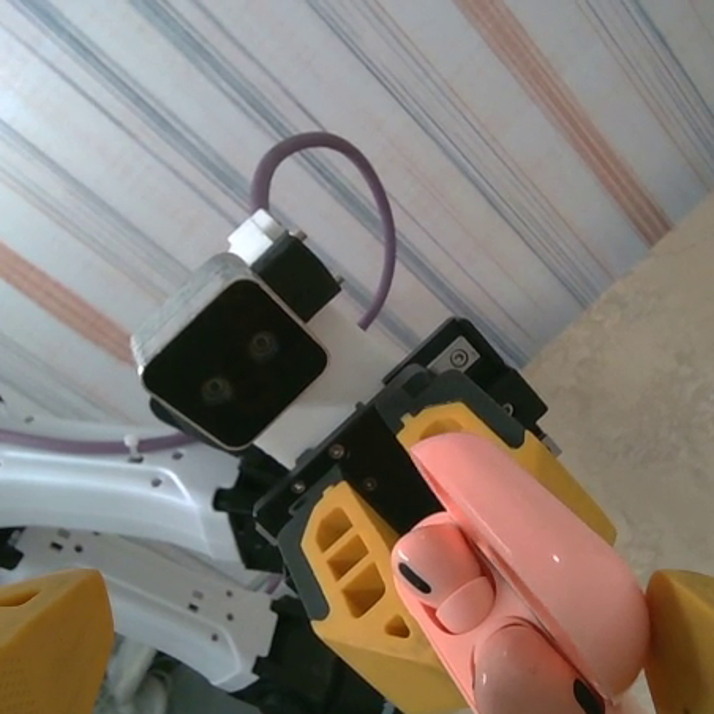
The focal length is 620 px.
Sideways adjustment for the earbuds at <444, 586>? [inches]
Answer: 0.5 inches right.
how far do the fingers have to go forward to get to the earbuds at <444, 586>
[inches]
Answer: Approximately 0.6 inches.
